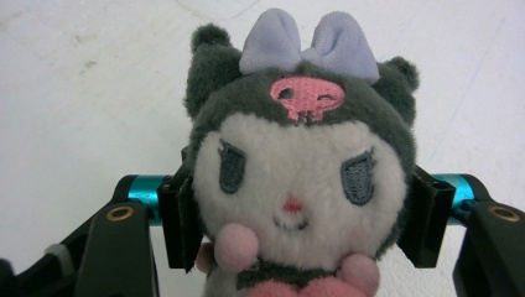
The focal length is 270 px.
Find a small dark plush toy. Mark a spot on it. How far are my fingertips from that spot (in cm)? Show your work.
Where the fingertips would meet: pixel (283, 163), depth ≈ 11.2 cm
Small dark plush toy: pixel (301, 156), depth ≈ 6.0 cm
Forward = object depth − fingertip depth = 6.0 − 11.2 = -5.2 cm
Right of the fingertips ≈ 0.0 cm
Down from the fingertips ≈ -0.5 cm
Distance = √(forward² + right² + down²) = √((-5.2)² + 0.0² + (-0.5)²) = 5.2 cm
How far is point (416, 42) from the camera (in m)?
0.24
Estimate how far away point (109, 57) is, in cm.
22.4
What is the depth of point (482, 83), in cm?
22.8
